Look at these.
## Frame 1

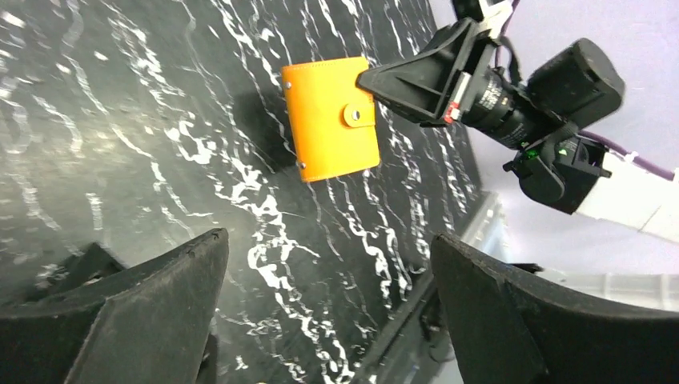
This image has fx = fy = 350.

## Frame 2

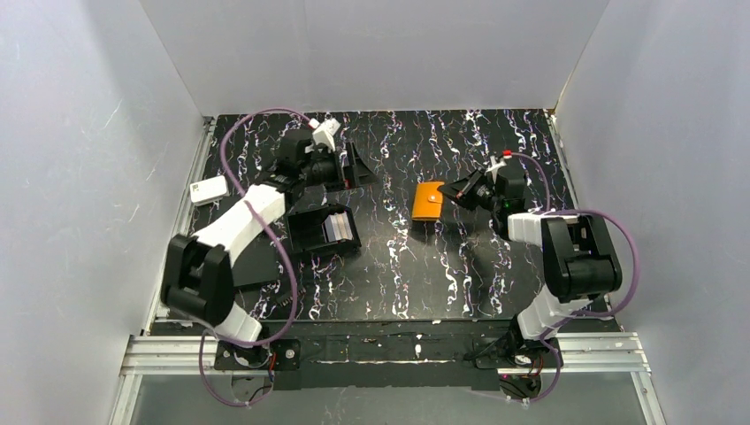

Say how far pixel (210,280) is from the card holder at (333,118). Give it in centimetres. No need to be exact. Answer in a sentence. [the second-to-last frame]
The distance separating pixel (210,280) and the card holder at (333,118) is roughly 22 cm.
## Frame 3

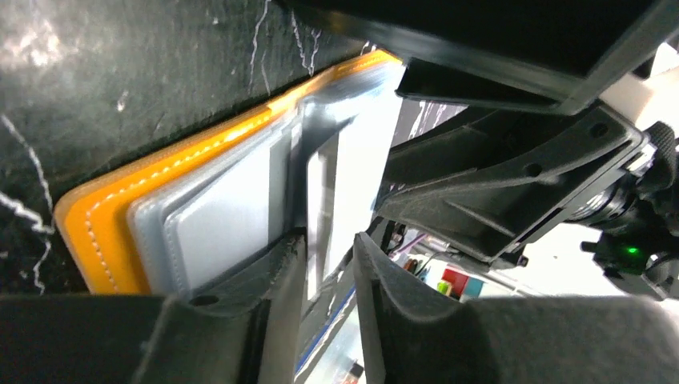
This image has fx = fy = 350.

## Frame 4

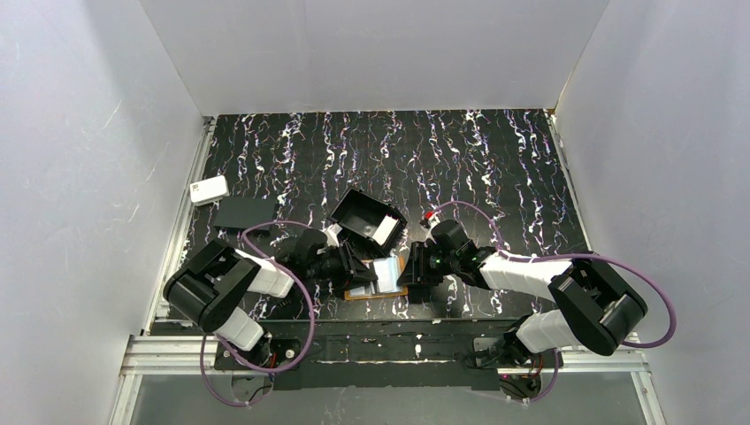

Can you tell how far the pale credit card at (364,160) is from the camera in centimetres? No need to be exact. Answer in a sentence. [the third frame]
The scene depth at the pale credit card at (364,160) is 15 cm.
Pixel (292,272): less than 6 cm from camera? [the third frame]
no
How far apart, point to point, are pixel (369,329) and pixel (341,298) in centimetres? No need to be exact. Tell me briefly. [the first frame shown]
Pixel (369,329) and pixel (341,298) are 7 cm apart.
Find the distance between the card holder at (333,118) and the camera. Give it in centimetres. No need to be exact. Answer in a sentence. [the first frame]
The card holder at (333,118) appears at a camera distance of 31 cm.
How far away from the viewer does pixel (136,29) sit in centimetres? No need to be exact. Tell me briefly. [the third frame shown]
Pixel (136,29) appears at a camera distance of 6 cm.
